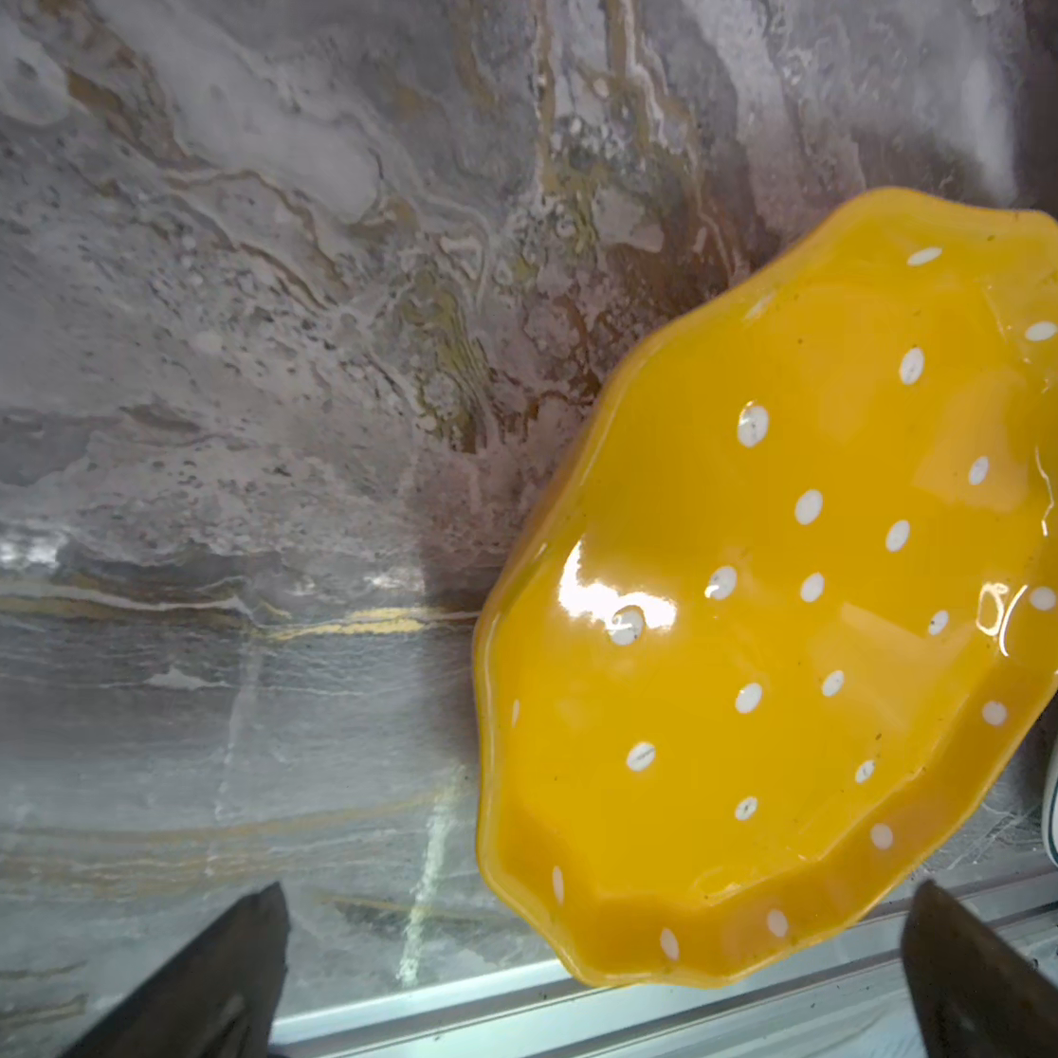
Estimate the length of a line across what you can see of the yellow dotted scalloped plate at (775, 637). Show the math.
Actual span ≈ 18.4 cm
Edges: (582, 979), (1013, 213)
Apparent span = √((1013 - 582)² + (979 - 213)²) = 879 px
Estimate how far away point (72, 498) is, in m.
0.100
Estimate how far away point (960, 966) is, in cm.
8.1
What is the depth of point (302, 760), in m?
0.133
